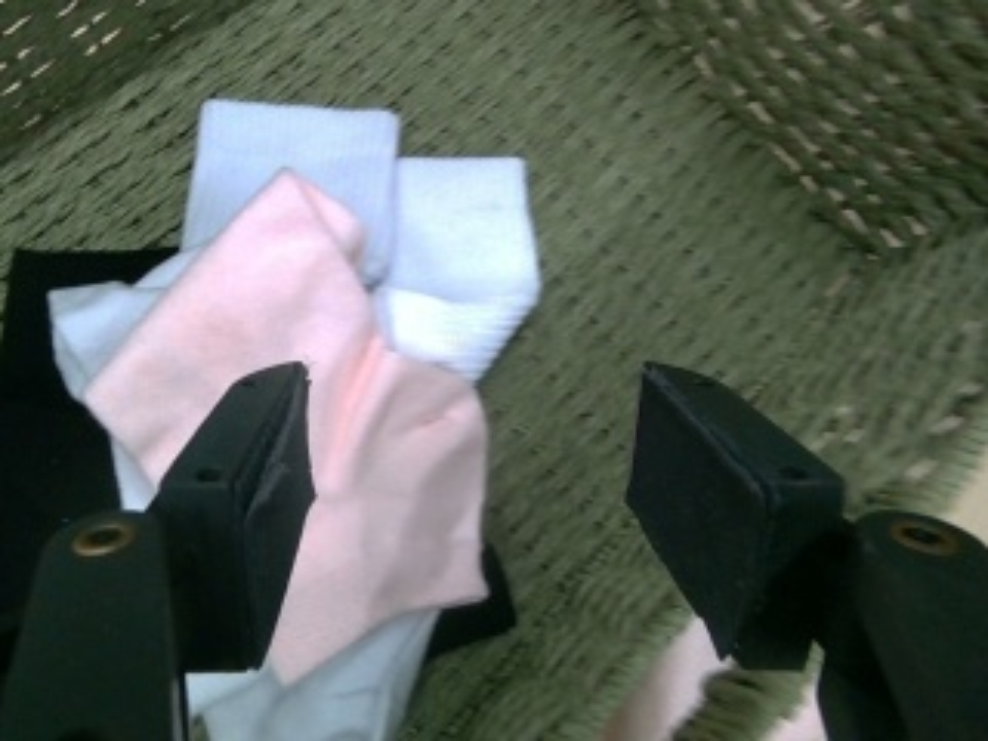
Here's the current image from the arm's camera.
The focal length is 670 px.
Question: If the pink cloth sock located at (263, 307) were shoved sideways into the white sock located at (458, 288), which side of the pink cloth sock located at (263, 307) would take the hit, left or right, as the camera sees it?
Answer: Right

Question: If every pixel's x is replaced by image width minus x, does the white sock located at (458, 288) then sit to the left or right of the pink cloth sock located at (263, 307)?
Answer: Left

